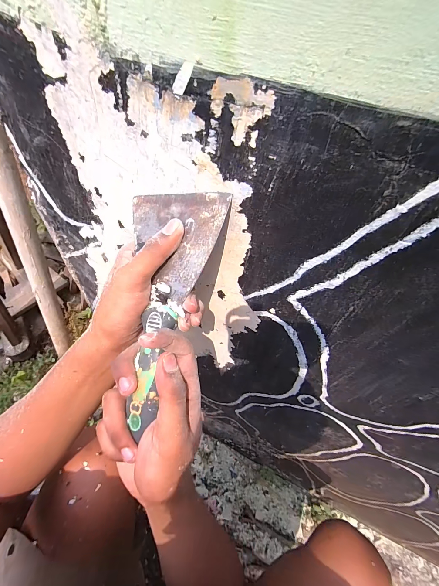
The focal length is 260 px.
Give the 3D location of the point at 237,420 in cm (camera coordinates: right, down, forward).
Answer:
(3.8, 26.6, 54.5)

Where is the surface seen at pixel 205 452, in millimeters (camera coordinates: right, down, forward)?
(-39, 443, 729)

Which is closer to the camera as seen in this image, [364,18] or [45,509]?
[364,18]

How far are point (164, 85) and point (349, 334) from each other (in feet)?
0.807

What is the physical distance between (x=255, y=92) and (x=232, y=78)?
0.62 inches

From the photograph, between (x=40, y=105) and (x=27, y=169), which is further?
(x=27, y=169)

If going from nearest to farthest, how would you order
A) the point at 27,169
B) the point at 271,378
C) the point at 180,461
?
the point at 180,461 → the point at 27,169 → the point at 271,378

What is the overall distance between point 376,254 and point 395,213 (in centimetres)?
3.2

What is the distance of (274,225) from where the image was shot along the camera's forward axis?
0.203 metres

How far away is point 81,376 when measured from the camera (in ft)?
0.766

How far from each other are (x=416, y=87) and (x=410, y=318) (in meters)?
0.153

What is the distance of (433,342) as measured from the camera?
0.210 m

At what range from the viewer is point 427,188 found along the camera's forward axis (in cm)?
14.4

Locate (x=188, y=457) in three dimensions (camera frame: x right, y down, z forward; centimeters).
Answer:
(-2.3, 12.3, 19.7)

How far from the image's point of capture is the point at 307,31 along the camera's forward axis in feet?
0.405

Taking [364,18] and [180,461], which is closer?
[364,18]

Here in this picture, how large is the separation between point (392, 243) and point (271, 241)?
83mm

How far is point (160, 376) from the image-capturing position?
0.197m

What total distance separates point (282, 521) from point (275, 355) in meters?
0.599

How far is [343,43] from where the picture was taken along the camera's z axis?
0.396 feet

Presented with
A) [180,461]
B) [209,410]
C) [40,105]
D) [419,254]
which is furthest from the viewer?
[209,410]

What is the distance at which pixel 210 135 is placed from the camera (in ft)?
0.586

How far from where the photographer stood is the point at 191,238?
212mm
